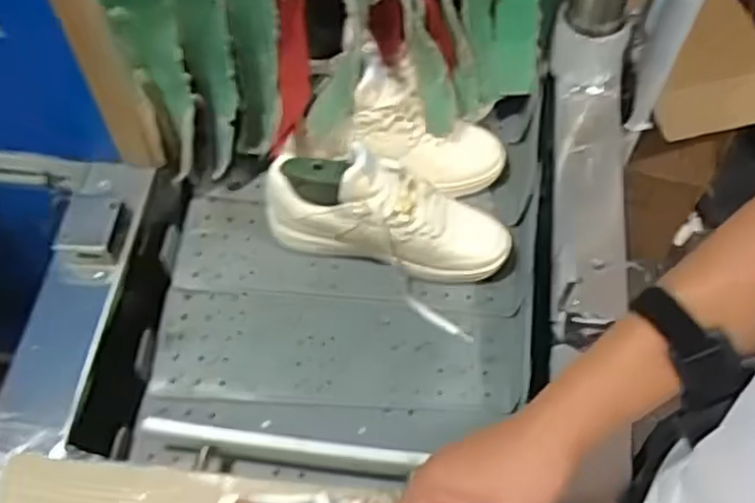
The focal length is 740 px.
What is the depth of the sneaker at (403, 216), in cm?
77.6
